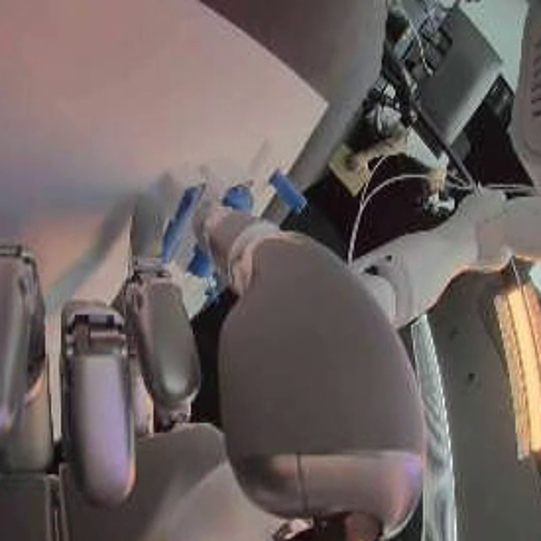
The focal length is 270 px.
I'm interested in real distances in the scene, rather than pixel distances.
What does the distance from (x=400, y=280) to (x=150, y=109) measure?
16.67 inches

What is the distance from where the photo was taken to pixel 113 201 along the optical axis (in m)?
0.10

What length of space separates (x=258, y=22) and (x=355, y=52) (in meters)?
0.25

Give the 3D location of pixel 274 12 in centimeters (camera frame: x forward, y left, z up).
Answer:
(11.5, -0.9, 10.6)

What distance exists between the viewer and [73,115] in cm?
5.9

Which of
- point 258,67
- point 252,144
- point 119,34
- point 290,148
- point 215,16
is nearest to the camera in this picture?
point 119,34

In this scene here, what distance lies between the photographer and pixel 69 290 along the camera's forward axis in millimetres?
104

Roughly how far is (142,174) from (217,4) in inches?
2.63

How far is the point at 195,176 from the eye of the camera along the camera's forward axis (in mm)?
137

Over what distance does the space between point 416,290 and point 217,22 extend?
17.14 inches

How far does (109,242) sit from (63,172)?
50 mm

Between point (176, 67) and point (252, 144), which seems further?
point (252, 144)

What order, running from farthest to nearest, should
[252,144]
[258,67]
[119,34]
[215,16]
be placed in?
[252,144], [258,67], [215,16], [119,34]

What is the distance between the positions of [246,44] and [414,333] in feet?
10.59

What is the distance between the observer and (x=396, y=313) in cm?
42.3

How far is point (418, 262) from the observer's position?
16.76 inches

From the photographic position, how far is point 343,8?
18.3 centimetres

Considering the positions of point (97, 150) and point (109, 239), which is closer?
point (97, 150)

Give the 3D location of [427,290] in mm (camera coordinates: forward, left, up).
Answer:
(427, -271, -25)

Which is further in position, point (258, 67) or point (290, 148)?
point (290, 148)

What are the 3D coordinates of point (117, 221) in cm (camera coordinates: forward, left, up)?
(10.9, 7.1, 1.9)

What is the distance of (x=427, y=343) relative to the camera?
100.32 inches

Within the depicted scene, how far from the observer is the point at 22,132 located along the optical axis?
4.6 cm
